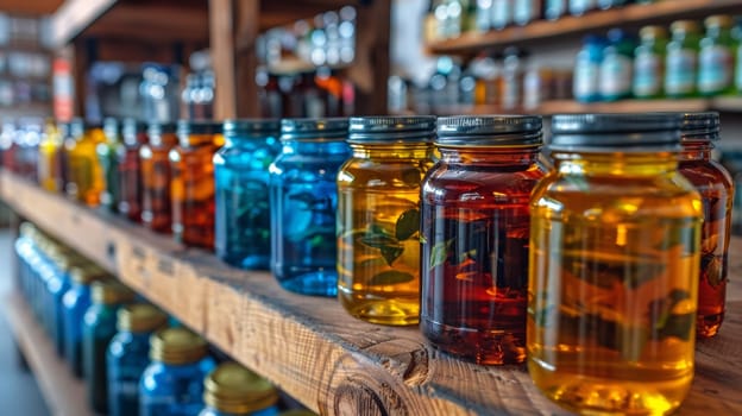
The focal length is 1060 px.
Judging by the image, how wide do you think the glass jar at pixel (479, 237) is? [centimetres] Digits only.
6.4
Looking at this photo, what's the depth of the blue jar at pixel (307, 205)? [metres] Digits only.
0.808
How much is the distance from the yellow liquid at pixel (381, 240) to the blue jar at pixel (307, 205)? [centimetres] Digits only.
11.0
